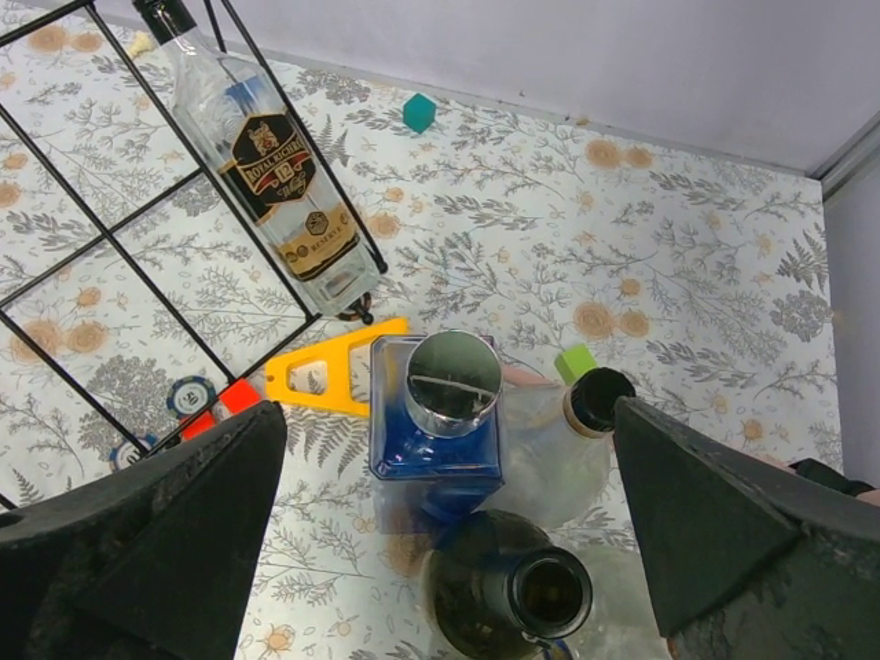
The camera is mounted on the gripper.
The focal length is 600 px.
### Are my finger tips less than 640 millimeters off from the green block at x=568, y=358? Reply YES or NO.
YES

### Please report the distance between the fingertips and the bottle at x=228, y=109. (Unit: mm) Leave out the unit.
356

### What's the sideways correction so the jaws line up with the yellow triangle at x=330, y=351? (Unit: mm)
103 left

### Does the TCP fall short of the yellow triangle at x=330, y=351 after 130 millimeters along its heading? Reply YES or NO.
YES

